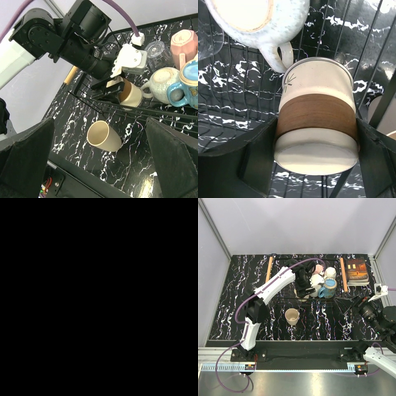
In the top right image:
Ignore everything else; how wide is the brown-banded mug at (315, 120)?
63 mm
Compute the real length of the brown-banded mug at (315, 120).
104 mm
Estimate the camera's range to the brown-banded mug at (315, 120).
108 mm
